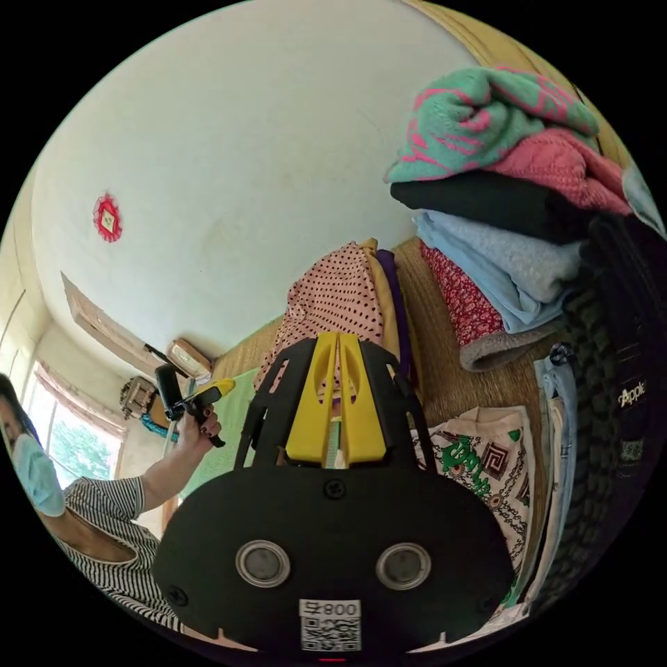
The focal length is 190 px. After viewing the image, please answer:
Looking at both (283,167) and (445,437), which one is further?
(283,167)

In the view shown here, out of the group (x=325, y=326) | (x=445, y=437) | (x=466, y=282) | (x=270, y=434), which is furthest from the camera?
(x=325, y=326)

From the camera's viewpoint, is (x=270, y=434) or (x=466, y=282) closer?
(x=270, y=434)

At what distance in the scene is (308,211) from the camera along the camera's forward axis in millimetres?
544

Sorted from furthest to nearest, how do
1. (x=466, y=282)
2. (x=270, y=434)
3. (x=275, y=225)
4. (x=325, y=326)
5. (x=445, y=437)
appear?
(x=275, y=225) > (x=325, y=326) > (x=466, y=282) > (x=445, y=437) > (x=270, y=434)

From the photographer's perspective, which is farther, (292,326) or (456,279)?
(292,326)

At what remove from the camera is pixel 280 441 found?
0.061 meters

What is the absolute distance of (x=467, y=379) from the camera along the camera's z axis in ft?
0.969

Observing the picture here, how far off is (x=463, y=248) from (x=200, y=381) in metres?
1.697

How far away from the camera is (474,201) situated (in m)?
0.170

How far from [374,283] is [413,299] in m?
0.162

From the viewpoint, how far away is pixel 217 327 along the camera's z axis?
1.000 meters

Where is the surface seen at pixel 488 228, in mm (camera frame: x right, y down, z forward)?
(201, -146, 186)

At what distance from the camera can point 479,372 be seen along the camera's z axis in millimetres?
261

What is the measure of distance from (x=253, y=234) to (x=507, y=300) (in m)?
0.729

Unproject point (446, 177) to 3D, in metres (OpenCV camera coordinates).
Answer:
(0.148, -0.216, 0.183)

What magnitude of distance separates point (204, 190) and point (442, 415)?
0.892m

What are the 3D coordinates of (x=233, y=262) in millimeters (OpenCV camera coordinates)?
(-410, -303, 681)

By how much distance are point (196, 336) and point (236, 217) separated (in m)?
0.859

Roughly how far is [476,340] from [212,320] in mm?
1141

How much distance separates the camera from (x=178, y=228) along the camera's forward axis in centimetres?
52.9

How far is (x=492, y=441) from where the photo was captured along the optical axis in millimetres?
174

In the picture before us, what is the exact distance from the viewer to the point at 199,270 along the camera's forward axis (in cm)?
69.3
